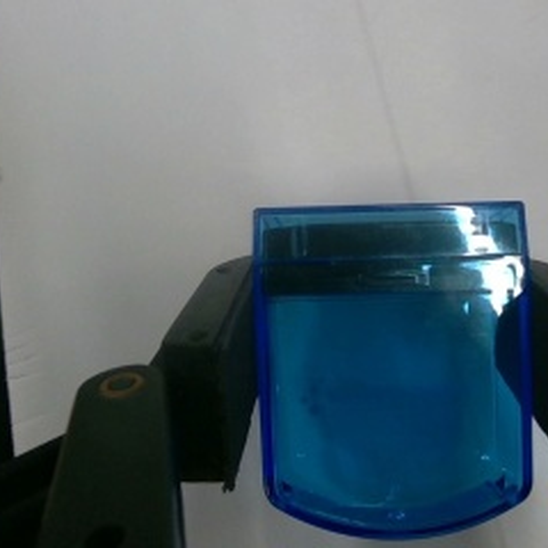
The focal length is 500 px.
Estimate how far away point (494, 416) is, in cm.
8.6
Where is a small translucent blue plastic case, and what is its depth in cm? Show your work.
Location: (391, 281)
Edges: (260, 374), (527, 368)
Span in pixels = √((527 − 260)² + (374 − 368)²) = 267 px
True span ≈ 4.7 cm
Depth = focal length × true span ÷ span in pixels = 500 × 4.7 ÷ 267 = 8.8 cm
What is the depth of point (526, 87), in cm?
15.6
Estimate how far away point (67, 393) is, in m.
0.138
